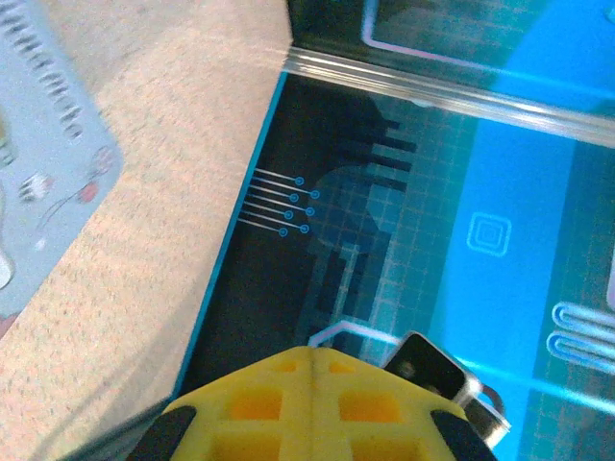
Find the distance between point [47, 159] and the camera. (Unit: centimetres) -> 17.5 cm.
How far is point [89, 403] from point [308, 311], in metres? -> 0.393 m.
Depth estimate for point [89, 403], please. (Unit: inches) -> 15.8 in.
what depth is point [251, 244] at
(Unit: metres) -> 0.746 m.
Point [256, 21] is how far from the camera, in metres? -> 0.554 m.
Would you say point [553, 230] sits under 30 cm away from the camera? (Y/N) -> N.
